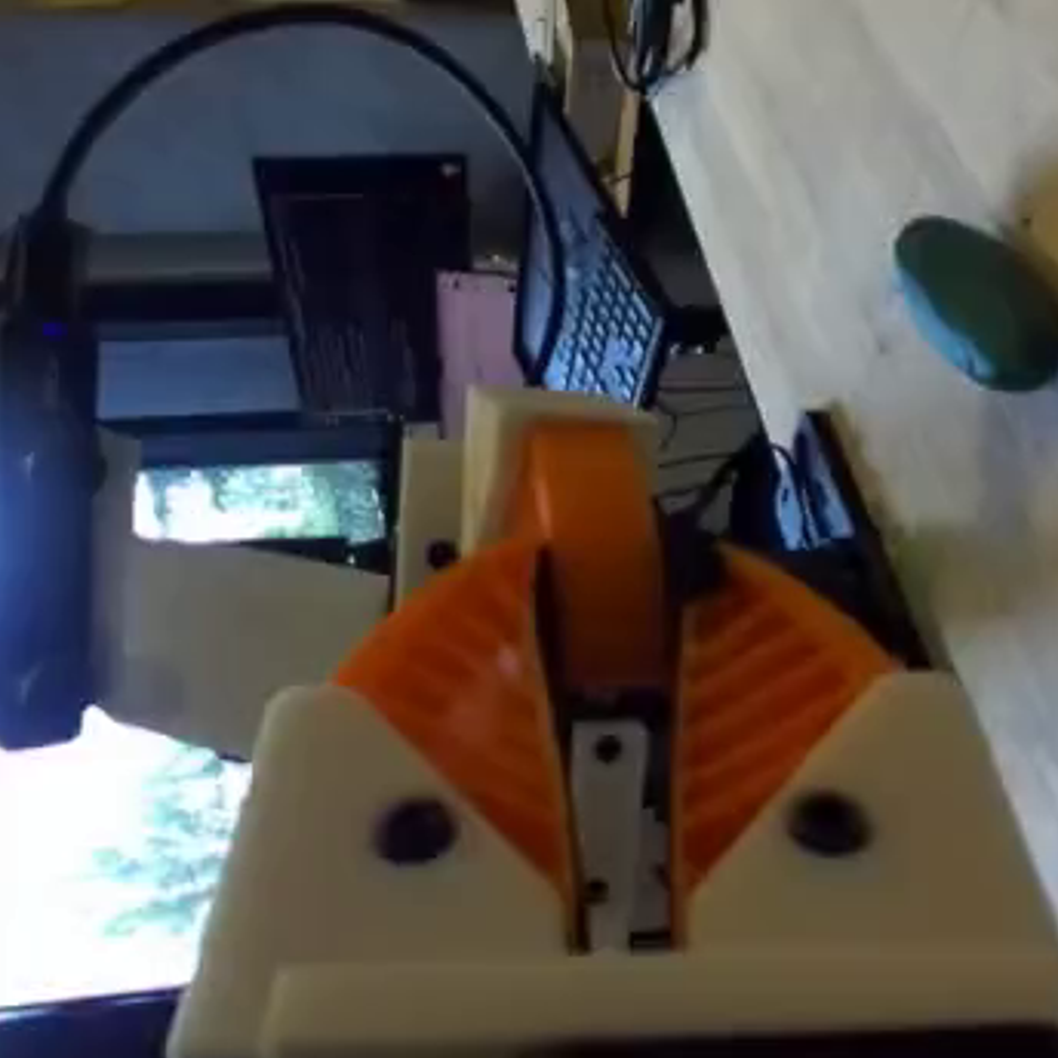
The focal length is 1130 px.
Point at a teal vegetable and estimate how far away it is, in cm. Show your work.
Position in the image: (982, 302)
Endpoints: (938, 348), (1024, 252)
Apparent span = √((1024 − 938)² + (348 − 252)²) = 129 px
Physical span ≈ 3.6 cm
Distance from the camera = focal length × physical span ÷ apparent span = 1130 × 3.6 ÷ 129 = 31.5 cm
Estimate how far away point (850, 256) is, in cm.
49.3
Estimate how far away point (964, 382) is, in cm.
39.4
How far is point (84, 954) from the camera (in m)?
3.08
